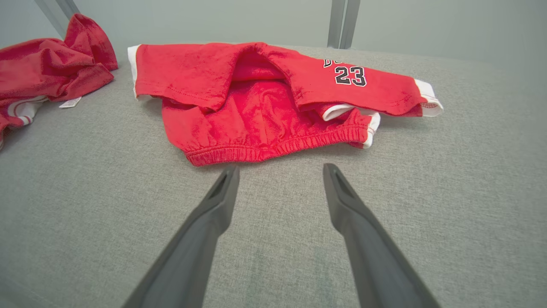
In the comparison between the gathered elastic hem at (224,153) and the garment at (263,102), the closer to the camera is the gathered elastic hem.
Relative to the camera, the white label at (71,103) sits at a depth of 32.4 cm.
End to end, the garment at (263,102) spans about 31.2 cm.
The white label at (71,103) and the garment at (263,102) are 32.0 cm apart.
